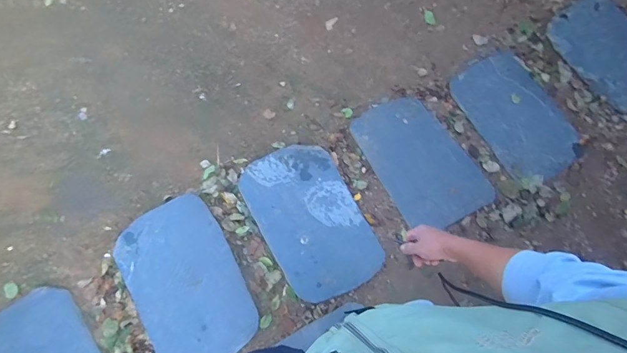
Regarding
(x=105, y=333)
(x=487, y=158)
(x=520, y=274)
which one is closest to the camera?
(x=520, y=274)

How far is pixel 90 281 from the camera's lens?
1523 millimetres

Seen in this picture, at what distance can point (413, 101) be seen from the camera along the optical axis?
69.00 inches

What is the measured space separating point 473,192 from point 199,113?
4.158ft

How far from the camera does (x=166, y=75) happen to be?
1.80 meters

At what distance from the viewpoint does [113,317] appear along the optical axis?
4.832 feet

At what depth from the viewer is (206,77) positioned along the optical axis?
1.80 meters

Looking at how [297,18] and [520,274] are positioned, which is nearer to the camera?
[520,274]

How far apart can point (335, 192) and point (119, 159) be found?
0.97m

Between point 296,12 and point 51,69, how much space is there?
47.57 inches

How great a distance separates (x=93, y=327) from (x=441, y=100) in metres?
1.74

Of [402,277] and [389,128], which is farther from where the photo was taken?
[389,128]

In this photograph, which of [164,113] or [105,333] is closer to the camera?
[105,333]

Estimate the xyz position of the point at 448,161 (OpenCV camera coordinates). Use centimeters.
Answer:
(59.0, -6.6, 162.4)

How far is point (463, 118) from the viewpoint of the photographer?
1704mm

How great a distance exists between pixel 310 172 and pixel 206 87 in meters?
0.65

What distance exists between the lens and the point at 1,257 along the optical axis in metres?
1.55

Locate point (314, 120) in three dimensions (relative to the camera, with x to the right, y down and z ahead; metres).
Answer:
(0.008, -0.259, 1.743)

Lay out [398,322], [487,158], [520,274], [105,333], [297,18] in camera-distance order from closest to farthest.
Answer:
[398,322] < [520,274] < [105,333] < [487,158] < [297,18]

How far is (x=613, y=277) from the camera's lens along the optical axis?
37.3cm

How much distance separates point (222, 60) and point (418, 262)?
4.753ft

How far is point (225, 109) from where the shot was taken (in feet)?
5.75

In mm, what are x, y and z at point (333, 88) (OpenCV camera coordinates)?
(97, -416, 1799)
